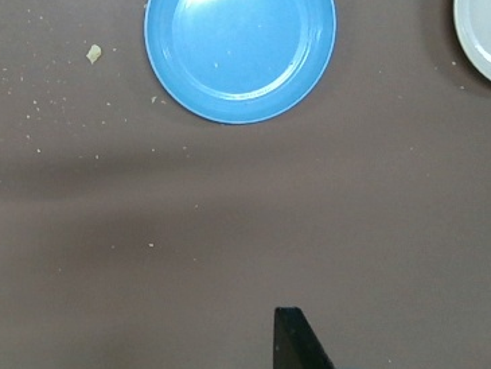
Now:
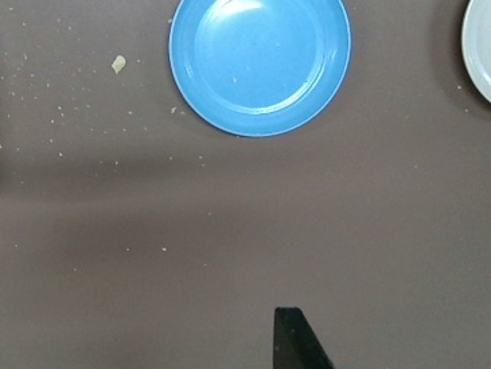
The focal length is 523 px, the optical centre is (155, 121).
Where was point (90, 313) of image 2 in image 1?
[78, 314]
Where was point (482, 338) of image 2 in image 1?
[488, 325]
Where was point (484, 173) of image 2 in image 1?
[484, 152]
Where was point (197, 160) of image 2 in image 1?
[180, 151]
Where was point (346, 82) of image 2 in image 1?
[334, 63]
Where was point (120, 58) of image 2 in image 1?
[95, 47]
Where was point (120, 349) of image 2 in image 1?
[110, 350]
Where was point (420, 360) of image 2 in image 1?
[424, 350]
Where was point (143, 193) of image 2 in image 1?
[126, 187]
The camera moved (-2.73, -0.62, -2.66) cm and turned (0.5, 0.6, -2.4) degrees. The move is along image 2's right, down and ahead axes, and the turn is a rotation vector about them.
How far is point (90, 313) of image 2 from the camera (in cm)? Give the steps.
Same point in image 1: (78, 314)
Lens distortion: small
Corrected for the turn = (78, 314) rotated by (-0.5, -0.6, 2.4) degrees = (64, 316)
Parallax in x = 64 - 90 = -26 px
Pixels from centre = 64 - 155 = -91 px
Depth = (focal length * move right - pixels from centre * move ahead) / parallax = (523 * (-2.73) - (-91) * (-2.66)) / (-26) = (-1427.79 - 242.06) / (-26) = -1669.85 / (-26) = 64.2 cm
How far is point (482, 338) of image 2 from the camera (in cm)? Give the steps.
Same point in image 1: (488, 325)
Lens distortion: small
Corrected for the turn = (488, 325) rotated by (-0.5, -0.6, 2.4) degrees = (473, 343)
Parallax in x = 473 - 482 = -9 px, too small to triangulate
Estimated depth: about 65.2 cm
